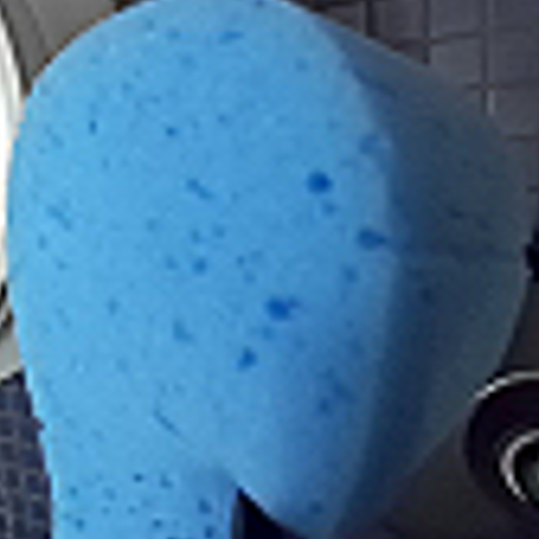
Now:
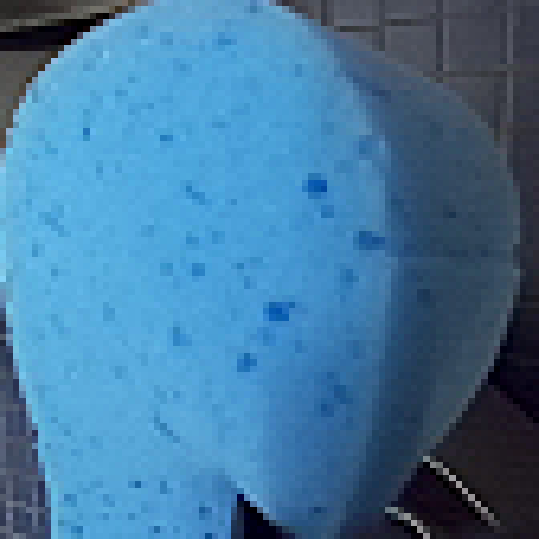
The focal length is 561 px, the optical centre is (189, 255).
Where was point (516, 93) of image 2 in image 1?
out of view
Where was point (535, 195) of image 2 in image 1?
out of view
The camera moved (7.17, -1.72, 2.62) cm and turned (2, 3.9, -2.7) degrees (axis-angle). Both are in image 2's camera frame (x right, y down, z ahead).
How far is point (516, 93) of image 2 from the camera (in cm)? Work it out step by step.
Same point in image 1: out of view, so can't triangulate
Depth by eye ≈ 49.8 cm
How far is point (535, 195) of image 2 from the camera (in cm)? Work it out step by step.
Same point in image 1: out of view, so can't triangulate
Depth by eye ≈ 50.1 cm
